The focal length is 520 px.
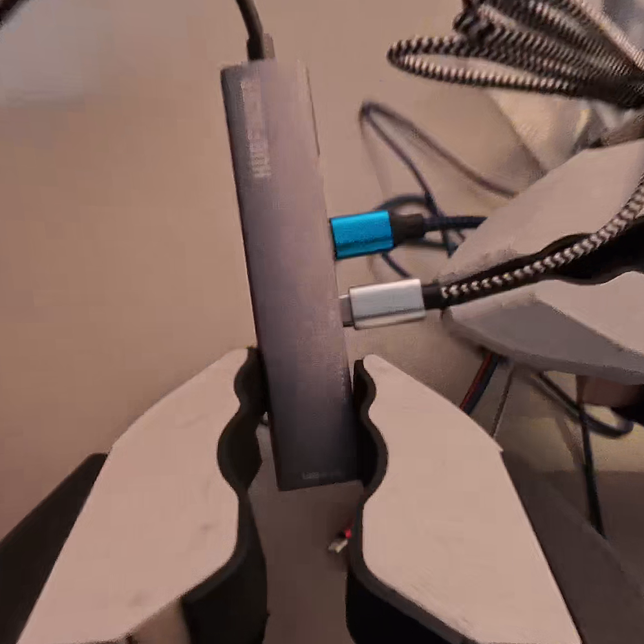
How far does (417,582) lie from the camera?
6.6 centimetres

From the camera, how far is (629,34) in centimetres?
33.0

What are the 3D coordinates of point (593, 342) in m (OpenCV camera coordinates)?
(0.063, 0.006, 0.124)

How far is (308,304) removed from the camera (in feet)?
0.41

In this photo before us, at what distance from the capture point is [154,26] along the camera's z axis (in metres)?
0.30

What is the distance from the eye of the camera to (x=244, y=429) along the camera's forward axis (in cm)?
10.0

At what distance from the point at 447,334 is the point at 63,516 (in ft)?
0.73

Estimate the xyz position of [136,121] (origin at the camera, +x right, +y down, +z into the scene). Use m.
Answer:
(-0.087, -0.091, 0.259)

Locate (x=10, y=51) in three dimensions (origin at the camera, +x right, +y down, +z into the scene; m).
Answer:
(-0.139, -0.116, 0.249)

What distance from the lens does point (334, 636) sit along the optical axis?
170 millimetres

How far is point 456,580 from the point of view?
0.07 metres

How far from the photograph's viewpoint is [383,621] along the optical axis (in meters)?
0.07

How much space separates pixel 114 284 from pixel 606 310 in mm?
171

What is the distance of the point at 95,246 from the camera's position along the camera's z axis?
0.21 metres

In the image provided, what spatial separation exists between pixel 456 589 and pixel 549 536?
0.02m

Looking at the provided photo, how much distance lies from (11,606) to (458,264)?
0.371 feet

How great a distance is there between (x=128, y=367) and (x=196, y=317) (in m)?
0.04
